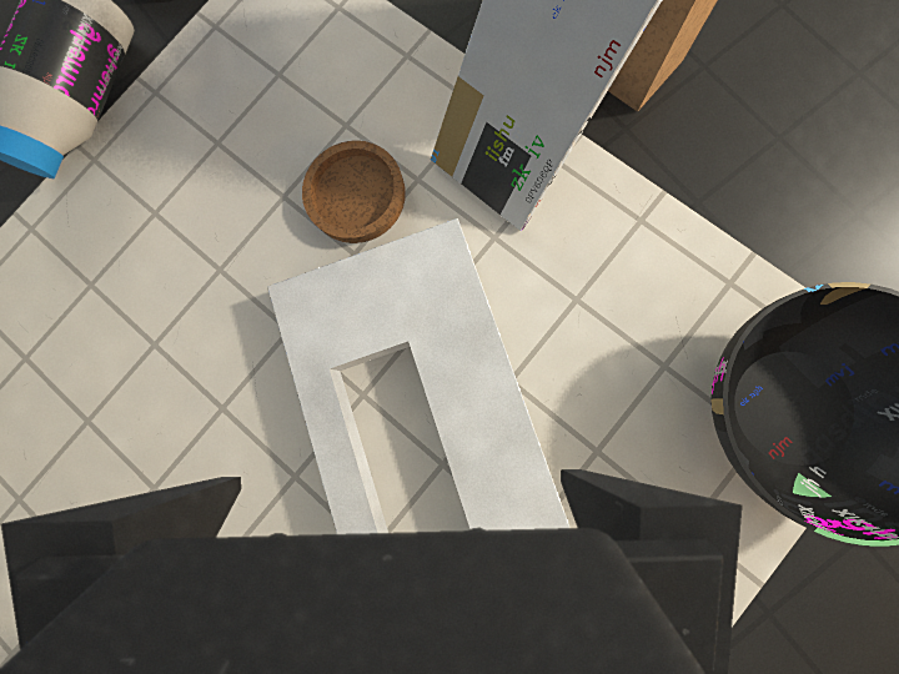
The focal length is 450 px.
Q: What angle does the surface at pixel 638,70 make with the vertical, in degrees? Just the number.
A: 0
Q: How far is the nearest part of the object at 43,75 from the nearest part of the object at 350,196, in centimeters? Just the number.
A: 12.5
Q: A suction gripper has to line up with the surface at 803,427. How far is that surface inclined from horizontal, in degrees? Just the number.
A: 0
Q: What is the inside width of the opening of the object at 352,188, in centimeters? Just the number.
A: 4.5
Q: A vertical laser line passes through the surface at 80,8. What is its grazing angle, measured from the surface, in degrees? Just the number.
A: 41
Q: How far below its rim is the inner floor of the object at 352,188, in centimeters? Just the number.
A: 0.7
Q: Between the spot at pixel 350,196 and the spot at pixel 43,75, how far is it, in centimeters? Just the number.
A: 16.1
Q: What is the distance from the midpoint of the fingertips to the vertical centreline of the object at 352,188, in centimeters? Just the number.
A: 14.1
